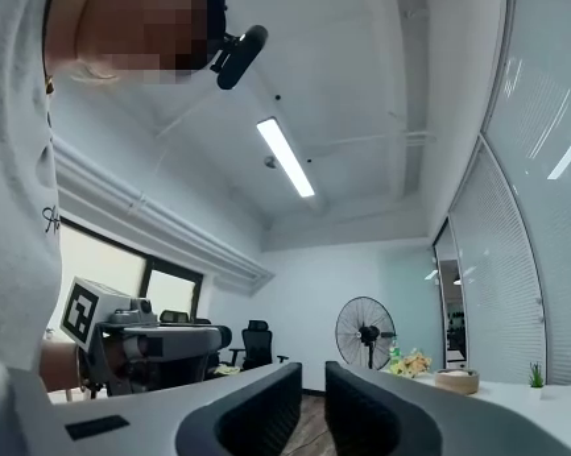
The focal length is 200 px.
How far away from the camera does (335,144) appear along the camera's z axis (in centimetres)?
263.5

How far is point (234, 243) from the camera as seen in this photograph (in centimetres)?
326.9

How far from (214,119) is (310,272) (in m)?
2.588

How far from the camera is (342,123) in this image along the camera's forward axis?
235.9cm

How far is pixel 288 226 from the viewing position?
390.1cm

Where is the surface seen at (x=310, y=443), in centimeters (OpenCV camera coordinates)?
(16.0, 183.6, 110.4)

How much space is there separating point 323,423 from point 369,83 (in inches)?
145.53

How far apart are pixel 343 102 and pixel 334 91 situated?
16.7cm

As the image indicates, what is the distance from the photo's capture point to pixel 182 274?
269.2cm

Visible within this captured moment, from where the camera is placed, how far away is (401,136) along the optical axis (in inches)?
85.19

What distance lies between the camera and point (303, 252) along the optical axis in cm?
343.1

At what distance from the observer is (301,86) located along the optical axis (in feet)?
6.661

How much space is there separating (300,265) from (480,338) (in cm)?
270.1

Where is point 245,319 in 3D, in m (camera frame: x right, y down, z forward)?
(-0.730, 1.587, 3.262)

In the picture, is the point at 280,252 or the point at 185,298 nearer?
the point at 185,298

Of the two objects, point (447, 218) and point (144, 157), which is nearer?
point (447, 218)

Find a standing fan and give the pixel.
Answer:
(363, 330)

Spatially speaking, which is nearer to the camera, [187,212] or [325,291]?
[187,212]
